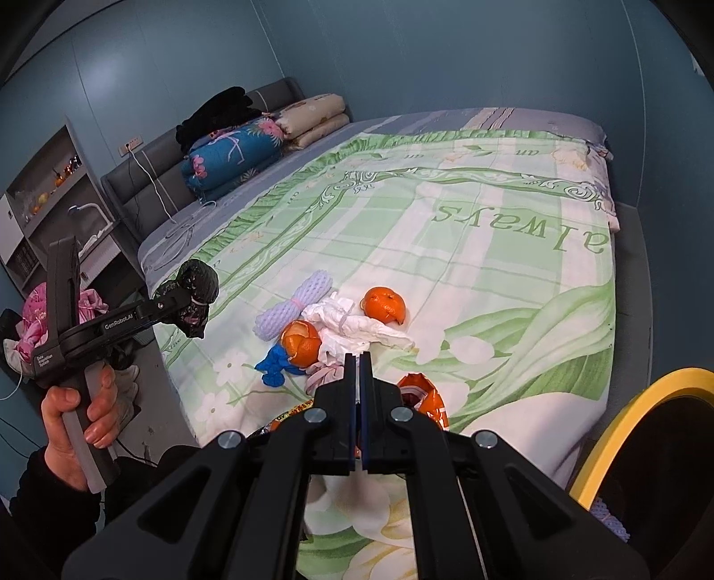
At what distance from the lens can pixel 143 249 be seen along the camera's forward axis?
1.347 meters

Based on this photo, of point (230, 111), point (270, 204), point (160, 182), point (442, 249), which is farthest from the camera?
point (160, 182)

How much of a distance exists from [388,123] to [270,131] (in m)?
0.722

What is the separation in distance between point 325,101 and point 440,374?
2.064 meters

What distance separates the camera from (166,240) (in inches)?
48.48

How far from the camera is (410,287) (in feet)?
1.310

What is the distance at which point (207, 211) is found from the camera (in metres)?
1.318

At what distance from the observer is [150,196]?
1.427 metres

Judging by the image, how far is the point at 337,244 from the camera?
55.8 cm

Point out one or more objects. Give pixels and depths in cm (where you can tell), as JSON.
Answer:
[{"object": "yellow-rimmed bin", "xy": [625, 411]}, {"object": "blue glove", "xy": [275, 364], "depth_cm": 34.6}, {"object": "thin orange snack wrapper", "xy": [422, 397]}, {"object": "orange peel", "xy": [304, 341], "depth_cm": 31.3}, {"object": "purple foam net", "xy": [292, 306]}]

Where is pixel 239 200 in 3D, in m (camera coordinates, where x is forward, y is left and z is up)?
(1.177, 0.557, 0.427)

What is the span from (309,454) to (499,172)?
0.671 m

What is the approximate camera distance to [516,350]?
264 mm

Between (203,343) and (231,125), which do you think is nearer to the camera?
(203,343)

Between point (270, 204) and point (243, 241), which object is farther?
point (270, 204)

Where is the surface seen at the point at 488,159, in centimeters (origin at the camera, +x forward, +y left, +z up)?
(60.5, -34.8, 34.3)

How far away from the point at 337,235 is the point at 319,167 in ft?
2.009

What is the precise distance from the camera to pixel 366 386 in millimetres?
102
